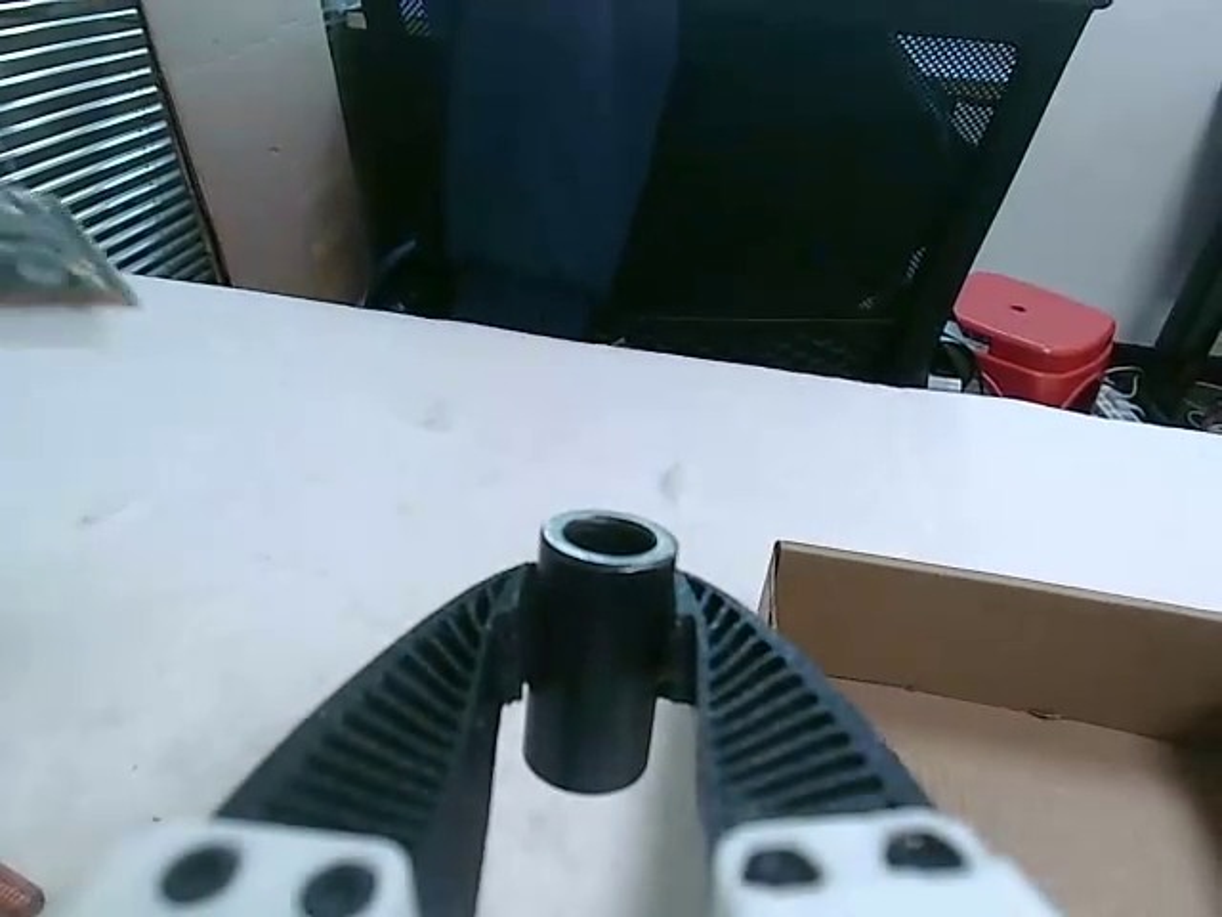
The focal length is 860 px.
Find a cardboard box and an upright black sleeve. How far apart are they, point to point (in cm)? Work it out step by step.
Cardboard box: at (993, 633), depth ~ 27.0 cm
Upright black sleeve: at (600, 660), depth ~ 11.9 cm
Offset across the image ~ 12.1 cm
Depth offset = 27.0 - 11.9 = 15.1 cm
Straight-line distance = sqrt(offset across the image**2 + depth offset**2) = sqrt(12.1**2 + 15.1**2) = 19.3 cm
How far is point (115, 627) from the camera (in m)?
0.283
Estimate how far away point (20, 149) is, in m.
0.939
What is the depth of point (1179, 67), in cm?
194.3
